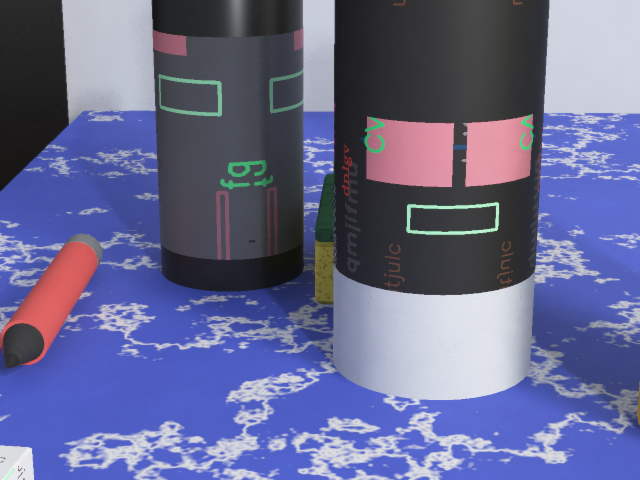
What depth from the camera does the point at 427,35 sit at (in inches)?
16.59

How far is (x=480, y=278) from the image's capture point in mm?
448

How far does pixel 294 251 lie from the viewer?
1.919 feet

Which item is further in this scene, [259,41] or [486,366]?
[259,41]

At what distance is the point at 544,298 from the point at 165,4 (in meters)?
0.209

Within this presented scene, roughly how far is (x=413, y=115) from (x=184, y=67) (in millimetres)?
151

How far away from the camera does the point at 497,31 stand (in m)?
0.424

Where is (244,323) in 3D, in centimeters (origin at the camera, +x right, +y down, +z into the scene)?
(-3.2, 3.5, 53.3)

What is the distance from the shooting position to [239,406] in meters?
0.454

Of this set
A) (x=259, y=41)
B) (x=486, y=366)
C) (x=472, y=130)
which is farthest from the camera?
(x=259, y=41)

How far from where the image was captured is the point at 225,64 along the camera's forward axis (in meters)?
0.542

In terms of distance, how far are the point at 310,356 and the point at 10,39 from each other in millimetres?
3092

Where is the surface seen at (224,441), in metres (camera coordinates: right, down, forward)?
(-0.032, 0.067, 0.427)

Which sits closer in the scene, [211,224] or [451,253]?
[451,253]

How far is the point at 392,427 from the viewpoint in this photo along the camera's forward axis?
1.434 ft

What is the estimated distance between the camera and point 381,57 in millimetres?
430

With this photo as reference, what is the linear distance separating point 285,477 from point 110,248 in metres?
0.260

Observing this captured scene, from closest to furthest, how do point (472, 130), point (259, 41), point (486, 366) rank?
point (472, 130) → point (486, 366) → point (259, 41)

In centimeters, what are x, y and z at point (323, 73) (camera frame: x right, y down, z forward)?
(0.3, -12.5, 96.0)

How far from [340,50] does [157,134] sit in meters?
0.151

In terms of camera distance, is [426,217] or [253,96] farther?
[253,96]

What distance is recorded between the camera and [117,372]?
0.483 m

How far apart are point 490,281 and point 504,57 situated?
0.079 metres
